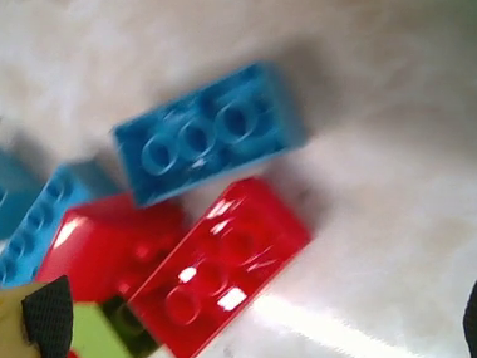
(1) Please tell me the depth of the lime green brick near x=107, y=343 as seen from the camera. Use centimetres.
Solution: 17.5 cm.
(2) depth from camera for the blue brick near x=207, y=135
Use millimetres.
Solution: 169 mm.
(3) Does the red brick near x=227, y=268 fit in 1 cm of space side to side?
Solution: No.
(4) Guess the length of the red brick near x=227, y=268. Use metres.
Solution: 0.067 m.
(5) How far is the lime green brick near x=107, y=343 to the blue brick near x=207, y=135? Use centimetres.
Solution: 8.3 cm.
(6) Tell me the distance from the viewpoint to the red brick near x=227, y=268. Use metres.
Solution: 0.167 m.
